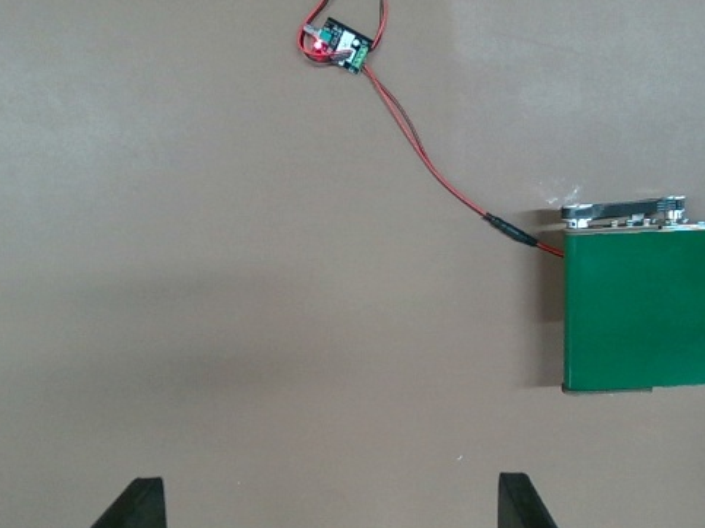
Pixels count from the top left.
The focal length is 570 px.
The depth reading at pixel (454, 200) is 57.0 centimeters.
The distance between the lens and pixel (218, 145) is 57.4 centimeters.
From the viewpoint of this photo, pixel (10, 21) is 56.5 centimeters away.
